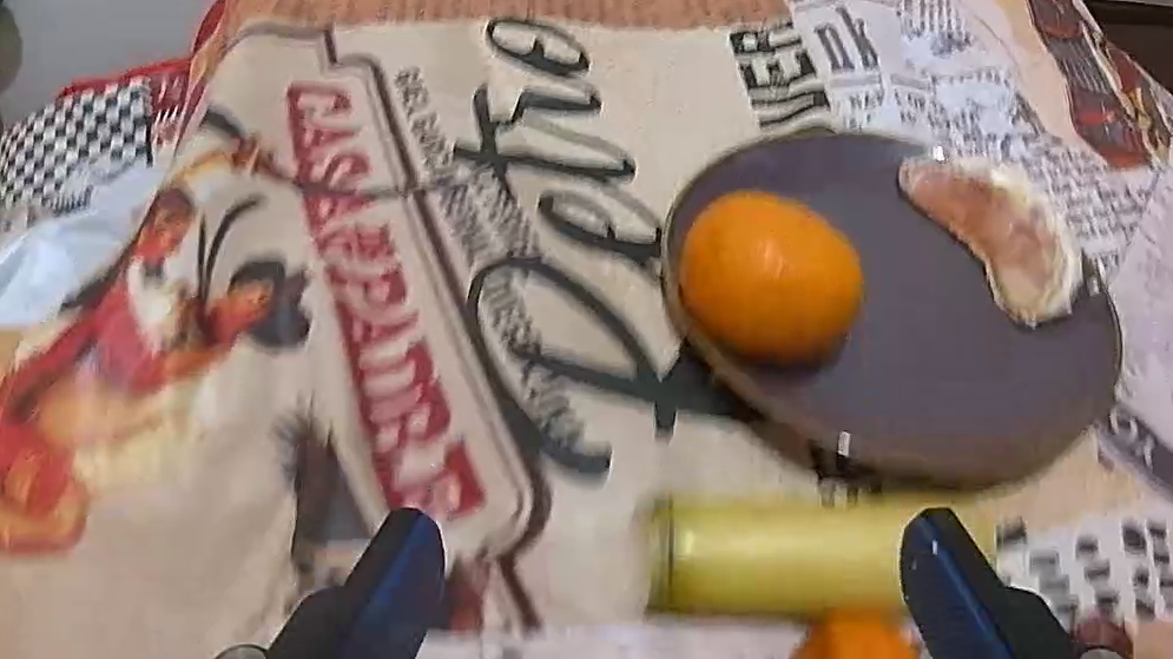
<question>narrower than 0.1 m, the large orange seen at column 768, row 277? Return a boolean.</question>
<answer>true</answer>
<question>I'm wondering how far the large orange seen at column 768, row 277 is from the newspaper-print cloth seen at column 388, row 277. (in metres)</question>
<answer>0.164</answer>
